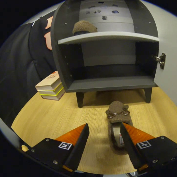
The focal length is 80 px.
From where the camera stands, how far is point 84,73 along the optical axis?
0.38 m

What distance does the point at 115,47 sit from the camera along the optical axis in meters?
0.38

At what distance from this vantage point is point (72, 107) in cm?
35.6

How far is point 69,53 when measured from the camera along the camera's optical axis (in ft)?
0.91

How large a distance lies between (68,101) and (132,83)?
308 mm

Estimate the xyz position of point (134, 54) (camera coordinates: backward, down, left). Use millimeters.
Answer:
(-378, -235, -255)

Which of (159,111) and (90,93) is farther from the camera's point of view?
(90,93)

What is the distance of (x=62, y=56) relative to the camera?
232 mm

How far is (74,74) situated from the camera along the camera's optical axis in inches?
13.00

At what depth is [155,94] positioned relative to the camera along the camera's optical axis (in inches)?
12.40

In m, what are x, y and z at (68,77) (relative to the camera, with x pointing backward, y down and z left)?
(-0.278, -0.045, 0.074)

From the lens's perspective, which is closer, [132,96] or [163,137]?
[163,137]

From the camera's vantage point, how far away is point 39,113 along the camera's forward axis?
0.35m

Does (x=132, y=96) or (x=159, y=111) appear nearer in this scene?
(x=159, y=111)

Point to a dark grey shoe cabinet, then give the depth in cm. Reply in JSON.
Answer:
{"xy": [111, 85], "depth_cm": 25.6}

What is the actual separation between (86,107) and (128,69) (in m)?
0.29

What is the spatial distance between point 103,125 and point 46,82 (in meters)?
0.38

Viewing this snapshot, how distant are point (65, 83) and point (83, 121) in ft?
0.56
